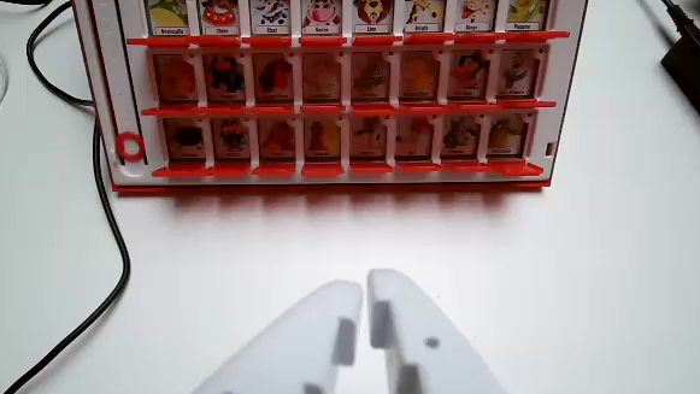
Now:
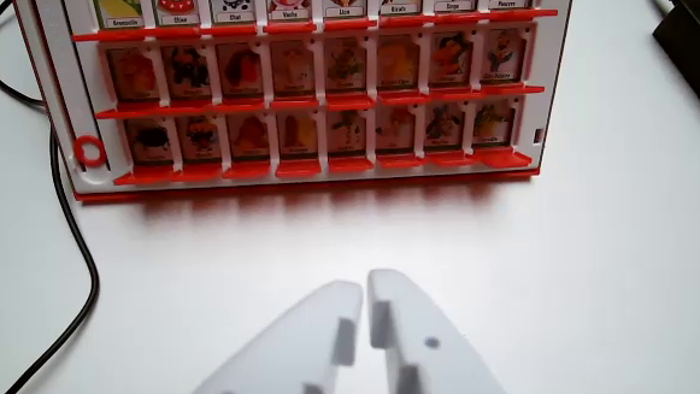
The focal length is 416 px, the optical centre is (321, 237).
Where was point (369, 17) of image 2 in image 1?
[394, 34]
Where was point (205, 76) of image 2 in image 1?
[240, 82]
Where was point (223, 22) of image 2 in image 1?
[261, 34]
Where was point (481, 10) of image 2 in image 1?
[498, 31]
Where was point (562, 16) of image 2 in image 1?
[573, 38]
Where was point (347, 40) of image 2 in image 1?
[373, 54]
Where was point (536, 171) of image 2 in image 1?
[547, 182]
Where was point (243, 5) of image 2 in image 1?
[280, 20]
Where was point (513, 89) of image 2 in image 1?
[527, 104]
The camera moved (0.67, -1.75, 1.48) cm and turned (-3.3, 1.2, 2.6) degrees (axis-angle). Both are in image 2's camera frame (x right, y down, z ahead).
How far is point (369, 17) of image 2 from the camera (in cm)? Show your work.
Match in image 1: (394, 34)
Lens distortion: small
Without the rotation = (394, 34) rotated by (3.3, -1.2, -2.6) degrees = (377, 1)
Disparity in y = 1 - 17 = -16 px
Pixels from centre = 1 - 237 = -236 px
Depth = (focal length * move down - pixels from centre * move ahead) / disparity = (416 * (-1.75) - (-236) * 1.48) / (-16) = (-728 - (-349.28)) / (-16) = -378.72 / (-16) = 23.7 cm
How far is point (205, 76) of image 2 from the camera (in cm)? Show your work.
Match in image 1: (240, 82)
Lens distortion: small
Without the rotation = (240, 82) rotated by (3.3, -1.2, -2.6) degrees = (221, 57)
Disparity in y = 57 - 76 = -19 px
Pixels from centre = 57 - 237 = -180 px
Depth = (focal length * move down - pixels from centre * move ahead) / disparity = (416 * (-1.75) - (-180) * 1.48) / (-19) = (-728 - (-266.4)) / (-19) = -461.6 / (-19) = 24.3 cm
